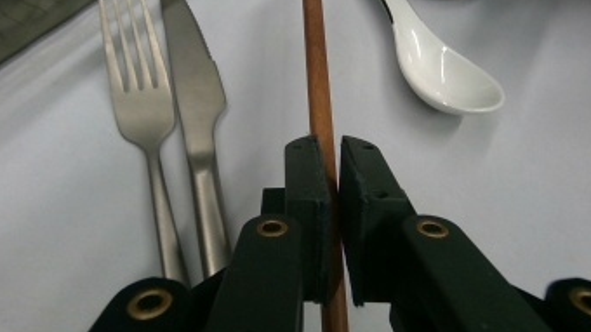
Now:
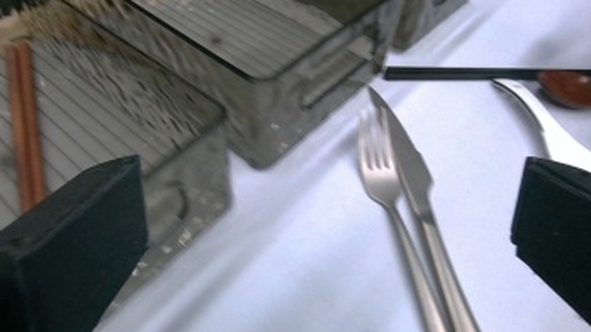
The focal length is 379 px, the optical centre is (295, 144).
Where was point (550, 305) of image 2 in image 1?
hidden
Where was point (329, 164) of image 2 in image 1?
[63, 88]
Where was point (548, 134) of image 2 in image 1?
[398, 27]
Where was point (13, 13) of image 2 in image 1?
out of view
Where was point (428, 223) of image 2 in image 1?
[206, 170]
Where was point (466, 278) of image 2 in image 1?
hidden
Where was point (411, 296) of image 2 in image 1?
hidden
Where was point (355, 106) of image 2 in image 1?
out of view
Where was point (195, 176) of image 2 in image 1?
out of view
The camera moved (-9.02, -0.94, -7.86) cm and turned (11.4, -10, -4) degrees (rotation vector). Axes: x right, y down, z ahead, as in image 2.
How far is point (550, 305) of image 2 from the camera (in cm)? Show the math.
Same point in image 1: hidden, so can't triangulate
Estimated depth ≈ 20.2 cm
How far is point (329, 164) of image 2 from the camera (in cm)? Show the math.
Same point in image 1: (63, 88)
Lens distortion: small
With the camera's turn undone = (63, 88) rotated by (-11.4, 10, 4) degrees = (150, 153)
Shift in x = 150 − 329 = -179 px
Pixels from centre = 150 − 295 = -145 px
Depth = (focal length × move right − pixels from centre × move ahead) ÷ shift = (379 × (-9.02) − (-145) × (-7.86)) ÷ (-179) = (-3418.58 − 1139.7) ÷ (-179) = -4558.28 ÷ (-179) = 25.5 cm
